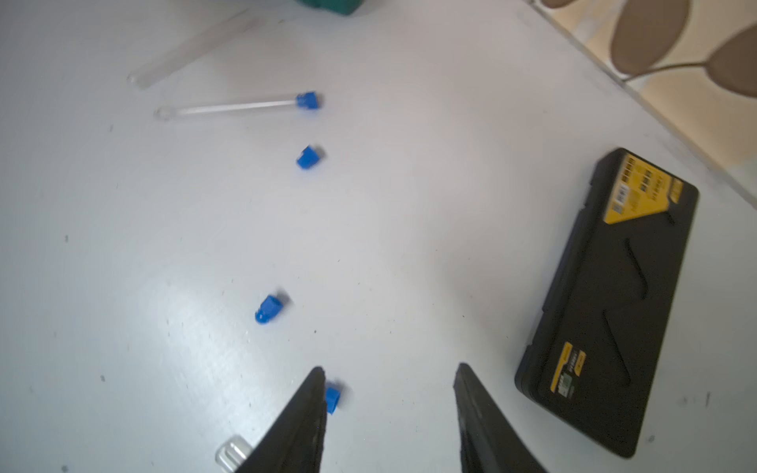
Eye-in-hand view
**Question:** What's the end-to-end length of the black case? In mm, please. A rough figure will do.
**Answer:** approx. 256 mm

**Question:** The blue stopper vs the black case, which is nearer the lens?
**Answer:** the black case

